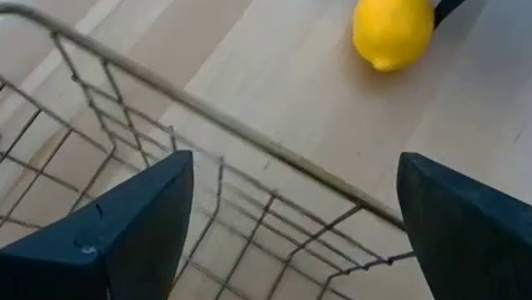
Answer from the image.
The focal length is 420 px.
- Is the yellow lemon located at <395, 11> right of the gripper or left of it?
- right
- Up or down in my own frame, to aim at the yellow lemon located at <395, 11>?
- up
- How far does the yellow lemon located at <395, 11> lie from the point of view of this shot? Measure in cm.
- around 25.3 centimetres
